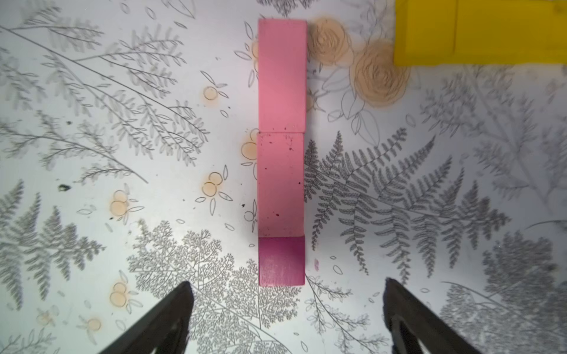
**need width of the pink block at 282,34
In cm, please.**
approximately 2.7cm

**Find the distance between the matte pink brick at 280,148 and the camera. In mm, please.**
approximately 120mm

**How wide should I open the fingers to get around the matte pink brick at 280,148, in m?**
approximately 0.028m

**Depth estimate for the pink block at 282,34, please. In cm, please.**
approximately 11.6cm

